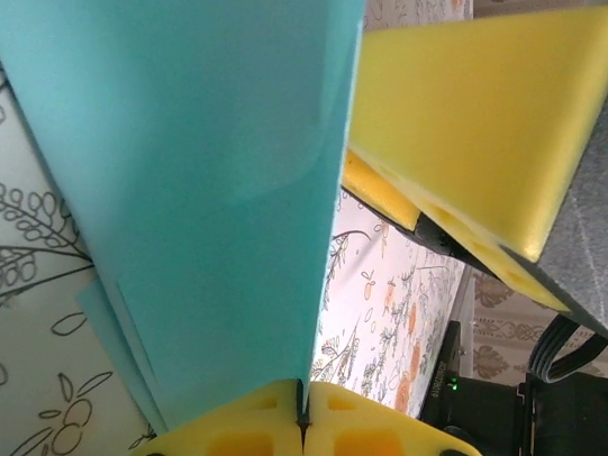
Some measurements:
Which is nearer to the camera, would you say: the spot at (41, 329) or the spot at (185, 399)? spot at (41, 329)
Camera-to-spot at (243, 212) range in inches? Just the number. 2.6
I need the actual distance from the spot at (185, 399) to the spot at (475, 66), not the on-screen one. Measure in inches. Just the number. 3.0
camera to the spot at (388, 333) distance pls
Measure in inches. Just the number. 9.5
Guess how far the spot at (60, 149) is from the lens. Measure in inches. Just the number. 2.4
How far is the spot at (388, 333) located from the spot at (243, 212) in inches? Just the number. 7.7
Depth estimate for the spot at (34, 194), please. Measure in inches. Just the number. 2.4
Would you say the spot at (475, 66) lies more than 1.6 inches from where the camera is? yes
